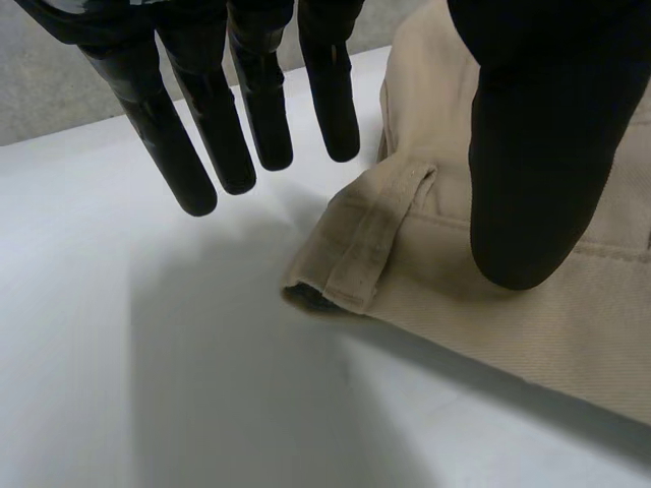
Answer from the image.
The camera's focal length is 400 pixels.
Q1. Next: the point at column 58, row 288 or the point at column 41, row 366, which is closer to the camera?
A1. The point at column 41, row 366

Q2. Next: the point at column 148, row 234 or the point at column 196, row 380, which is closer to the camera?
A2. The point at column 196, row 380

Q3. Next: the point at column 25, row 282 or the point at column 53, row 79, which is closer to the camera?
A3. The point at column 25, row 282

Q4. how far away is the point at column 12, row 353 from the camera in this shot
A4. 26.5 cm

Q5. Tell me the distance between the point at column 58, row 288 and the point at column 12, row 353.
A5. 5.3 cm

